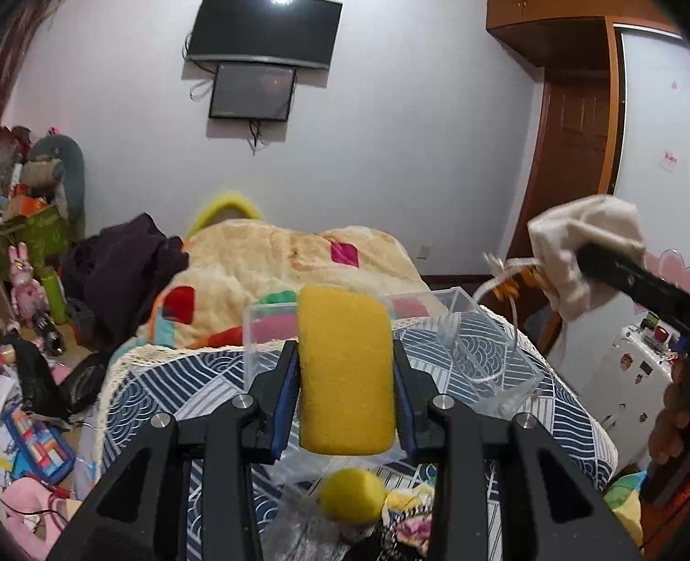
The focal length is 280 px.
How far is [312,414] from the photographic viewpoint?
88mm

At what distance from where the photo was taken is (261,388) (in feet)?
0.28

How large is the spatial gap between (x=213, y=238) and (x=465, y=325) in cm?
67.5

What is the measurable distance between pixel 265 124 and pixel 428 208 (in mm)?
1165

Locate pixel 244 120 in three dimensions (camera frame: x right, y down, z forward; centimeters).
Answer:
(-50.8, -81.1, 120.2)

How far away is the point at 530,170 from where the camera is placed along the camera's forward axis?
185.4cm

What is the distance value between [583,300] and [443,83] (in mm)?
1867

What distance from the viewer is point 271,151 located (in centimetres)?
133.2

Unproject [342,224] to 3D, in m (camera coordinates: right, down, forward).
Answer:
(-0.014, -0.335, 1.676)

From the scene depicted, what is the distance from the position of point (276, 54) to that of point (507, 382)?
1515 mm

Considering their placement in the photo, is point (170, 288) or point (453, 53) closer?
point (170, 288)

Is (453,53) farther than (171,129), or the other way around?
(453,53)

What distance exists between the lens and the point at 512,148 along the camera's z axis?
5.903 ft

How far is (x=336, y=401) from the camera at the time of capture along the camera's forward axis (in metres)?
0.09

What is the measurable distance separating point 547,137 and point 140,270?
2.62 m

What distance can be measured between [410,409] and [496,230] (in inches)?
96.91

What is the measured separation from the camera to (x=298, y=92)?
1213 millimetres

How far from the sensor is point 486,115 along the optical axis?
5.229ft

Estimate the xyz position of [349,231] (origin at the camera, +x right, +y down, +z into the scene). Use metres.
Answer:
(0.013, -0.157, 0.899)

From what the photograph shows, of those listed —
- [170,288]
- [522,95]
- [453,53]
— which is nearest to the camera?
[170,288]

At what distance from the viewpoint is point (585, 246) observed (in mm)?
115

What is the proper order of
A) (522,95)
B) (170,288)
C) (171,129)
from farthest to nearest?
(522,95)
(171,129)
(170,288)
